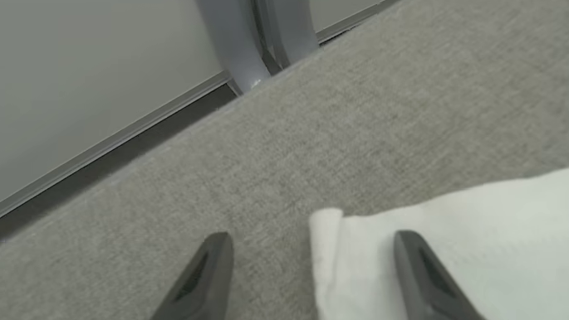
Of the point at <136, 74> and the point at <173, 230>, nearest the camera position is the point at <173, 230>.
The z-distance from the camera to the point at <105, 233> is 0.113 m.
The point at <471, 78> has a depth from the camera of 0.118 m.
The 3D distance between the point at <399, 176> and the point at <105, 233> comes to 0.081 m.
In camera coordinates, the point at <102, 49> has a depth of 0.395 m.
